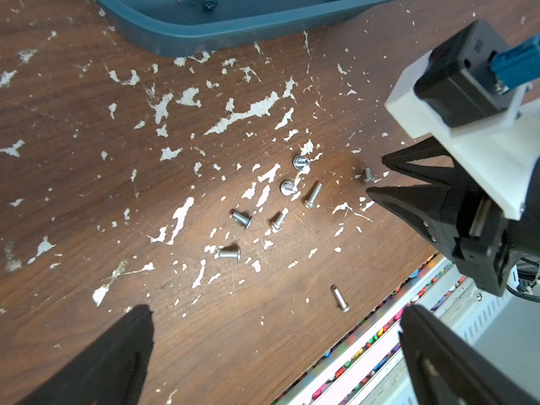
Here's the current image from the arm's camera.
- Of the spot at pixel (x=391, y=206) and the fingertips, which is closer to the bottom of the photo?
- The fingertips are closer to the bottom edge than the spot at pixel (x=391, y=206).
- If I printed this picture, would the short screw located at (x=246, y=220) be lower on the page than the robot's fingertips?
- No.
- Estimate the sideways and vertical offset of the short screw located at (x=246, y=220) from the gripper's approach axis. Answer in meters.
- Move the gripper 0.021 m left and 0.035 m down.
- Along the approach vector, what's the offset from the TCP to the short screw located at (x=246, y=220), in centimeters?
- 10.2 cm in the pointing direction.
